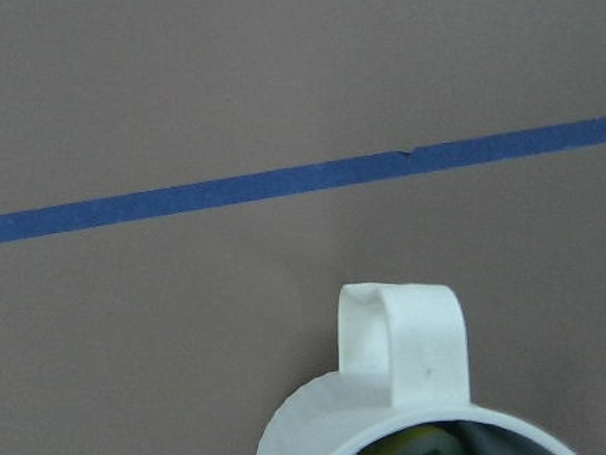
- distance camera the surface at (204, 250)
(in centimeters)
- 23.7 cm
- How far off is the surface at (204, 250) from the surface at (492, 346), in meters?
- 0.110 m
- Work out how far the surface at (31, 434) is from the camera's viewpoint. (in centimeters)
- 22.6 cm
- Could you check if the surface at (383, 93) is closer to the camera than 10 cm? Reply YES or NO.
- NO
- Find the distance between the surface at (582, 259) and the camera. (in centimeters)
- 25.2 cm
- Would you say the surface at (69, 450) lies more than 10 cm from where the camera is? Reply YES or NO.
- YES
